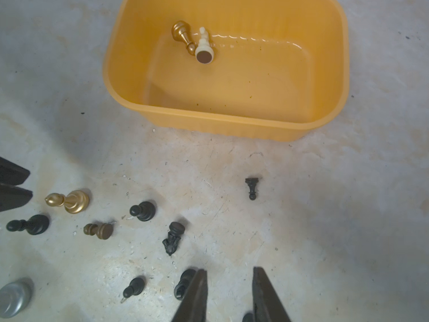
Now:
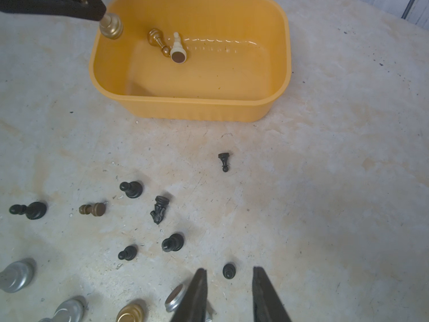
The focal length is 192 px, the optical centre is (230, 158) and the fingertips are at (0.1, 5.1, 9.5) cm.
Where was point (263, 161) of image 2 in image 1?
[297, 190]
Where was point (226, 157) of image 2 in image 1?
[255, 183]
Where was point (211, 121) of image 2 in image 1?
[239, 136]
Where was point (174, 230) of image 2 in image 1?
[188, 265]
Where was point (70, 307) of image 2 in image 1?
out of view
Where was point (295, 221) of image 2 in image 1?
[333, 269]
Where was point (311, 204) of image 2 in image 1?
[353, 250]
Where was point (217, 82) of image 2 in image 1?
[248, 89]
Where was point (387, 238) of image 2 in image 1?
out of view
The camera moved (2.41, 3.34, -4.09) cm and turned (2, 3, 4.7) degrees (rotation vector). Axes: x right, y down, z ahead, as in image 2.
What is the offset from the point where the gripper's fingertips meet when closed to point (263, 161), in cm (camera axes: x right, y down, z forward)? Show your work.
Same point in image 1: (297, 190)
Lens distortion: small
Corrected for the turn = (297, 190) rotated by (-2, -3, -4.7) degrees = (289, 191)
Shift in y = 191 - 161 = 30 px
Pixels from centre = 191 - 158 = 33 px
Depth = (focal length × move down - pixels from centre × move ahead) / shift = (192 × 3.34 - 33 × (-4.09)) / 30 = (641.28 - (-134.97)) / 30 = 776.25 / 30 = 25.9 cm
Right of the camera = (x - centre x) × depth / focal length = (263 - 230) × 25.9 / 192 = 4.5 cm
Down from the camera = (y - centre y) × depth / focal length = (161 - 158) × 25.9 / 192 = 0.4 cm
From the fingertips = (right, down, depth) - fingertips = (4.5, 0.4, 25.9) - (0.1, 5.1, 9.5) = (4.4, -4.7, 16.4) cm
Between the fingers? no
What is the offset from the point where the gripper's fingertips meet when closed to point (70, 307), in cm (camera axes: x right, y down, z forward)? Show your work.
Same point in image 1: out of view, so can't triangulate
Depth ≈ 21.0 cm
Right of the camera ≈ -17.6 cm
Down from the camera ≈ 15.1 cm
From the fingertips = (right, down, depth) - fingertips = (-17.6, 15.1, 21.0) - (0.1, 5.1, 9.5) = (-17.7, 10.0, 11.5) cm
Between the fingers? no
